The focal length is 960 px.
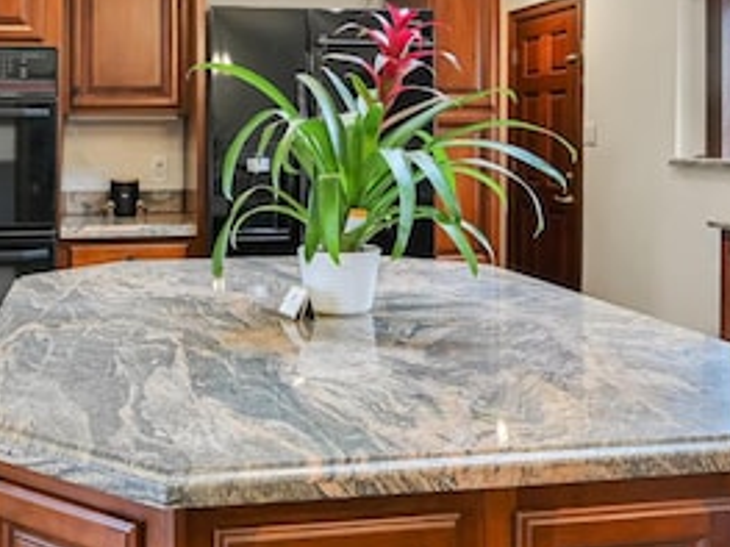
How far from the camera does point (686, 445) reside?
1214 millimetres

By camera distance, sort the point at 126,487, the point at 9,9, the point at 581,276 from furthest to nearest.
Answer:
the point at 581,276, the point at 9,9, the point at 126,487

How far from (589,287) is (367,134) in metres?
4.22

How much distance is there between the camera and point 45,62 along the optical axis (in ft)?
11.9

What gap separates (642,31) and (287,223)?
230cm

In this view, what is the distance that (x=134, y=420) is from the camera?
1.19m

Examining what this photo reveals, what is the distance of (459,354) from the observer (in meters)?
1.63

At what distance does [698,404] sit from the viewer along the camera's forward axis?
1353mm

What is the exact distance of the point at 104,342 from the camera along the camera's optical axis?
1.62 m

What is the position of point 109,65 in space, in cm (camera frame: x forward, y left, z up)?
(398, 111, 90)

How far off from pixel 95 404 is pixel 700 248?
4066 mm

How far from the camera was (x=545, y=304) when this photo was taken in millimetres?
2134

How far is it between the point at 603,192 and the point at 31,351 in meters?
4.53

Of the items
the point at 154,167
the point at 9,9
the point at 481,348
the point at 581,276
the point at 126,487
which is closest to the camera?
the point at 126,487

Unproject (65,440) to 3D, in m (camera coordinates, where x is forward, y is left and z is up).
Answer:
(1.11, 0.35, -0.19)

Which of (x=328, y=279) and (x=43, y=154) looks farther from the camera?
(x=43, y=154)

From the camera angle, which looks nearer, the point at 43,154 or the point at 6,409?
the point at 6,409

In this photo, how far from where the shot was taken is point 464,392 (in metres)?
1.39

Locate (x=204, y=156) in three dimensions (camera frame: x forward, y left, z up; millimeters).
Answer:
(3973, 687, 496)

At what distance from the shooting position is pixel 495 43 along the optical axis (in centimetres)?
457

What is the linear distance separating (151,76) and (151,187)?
0.64m

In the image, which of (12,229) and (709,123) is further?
(709,123)

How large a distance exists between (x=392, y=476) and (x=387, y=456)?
2cm
